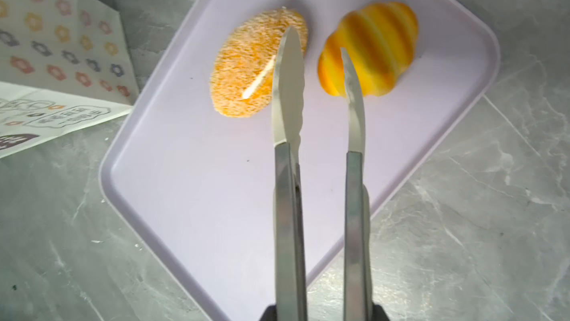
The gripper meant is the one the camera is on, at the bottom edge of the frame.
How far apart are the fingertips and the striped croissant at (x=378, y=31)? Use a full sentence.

The separation between the fingertips and the striped croissant at (x=378, y=31) measures 190 millimetres.

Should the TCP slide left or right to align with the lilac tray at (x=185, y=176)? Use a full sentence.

Relative to the end effector, the lilac tray at (x=185, y=176) falls on the left.

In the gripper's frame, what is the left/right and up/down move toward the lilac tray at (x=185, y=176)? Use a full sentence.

The sideways and vertical offset from the gripper's axis to the lilac tray at (x=185, y=176) is 152 millimetres left and 62 millimetres down.

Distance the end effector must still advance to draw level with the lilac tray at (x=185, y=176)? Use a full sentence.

The gripper's remaining advance to be level with the lilac tray at (x=185, y=176) is 206 millimetres.

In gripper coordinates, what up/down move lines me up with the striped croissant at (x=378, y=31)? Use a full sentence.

The up/down move of the end effector in its own frame that lines it up with the striped croissant at (x=378, y=31) is 79 millimetres up.

